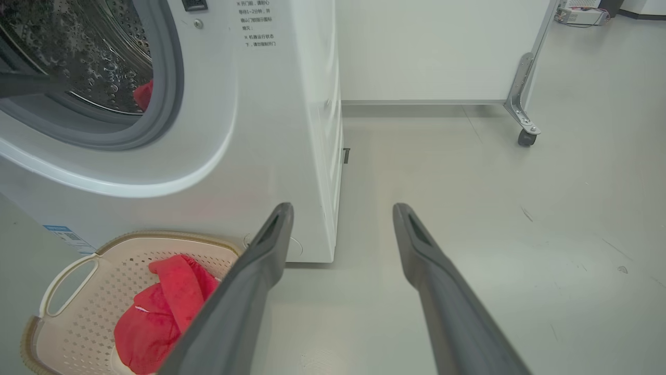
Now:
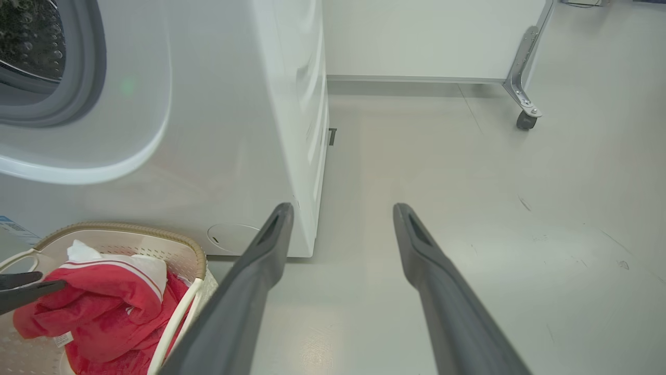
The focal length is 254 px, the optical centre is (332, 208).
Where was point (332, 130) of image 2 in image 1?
[346, 150]
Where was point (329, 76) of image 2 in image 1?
[344, 101]
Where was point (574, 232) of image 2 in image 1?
[574, 238]
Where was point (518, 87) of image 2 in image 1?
[518, 107]
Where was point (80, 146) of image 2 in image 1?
[148, 165]
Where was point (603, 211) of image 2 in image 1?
[602, 219]
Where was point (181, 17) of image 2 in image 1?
[250, 70]
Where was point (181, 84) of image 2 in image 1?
[243, 117]
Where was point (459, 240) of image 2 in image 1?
[467, 247]
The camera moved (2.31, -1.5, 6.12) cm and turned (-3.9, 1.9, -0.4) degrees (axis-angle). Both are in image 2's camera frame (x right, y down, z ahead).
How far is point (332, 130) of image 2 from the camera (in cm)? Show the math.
In image 1: (346, 150)
Lens distortion: small
Without the rotation = (346, 150) rotated by (3.9, -1.9, 0.4) degrees = (338, 132)
Parallax in x = 338 - 332 = 6 px, too small to triangulate
Estimated depth ≈ 77.6 cm
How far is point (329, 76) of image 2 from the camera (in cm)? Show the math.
In image 1: (344, 101)
Lens distortion: small
Without the rotation = (344, 101) rotated by (3.9, -1.9, 0.4) degrees = (337, 80)
Parallax in x = 337 - 329 = 8 px, too small to triangulate
Estimated depth ≈ 82.1 cm
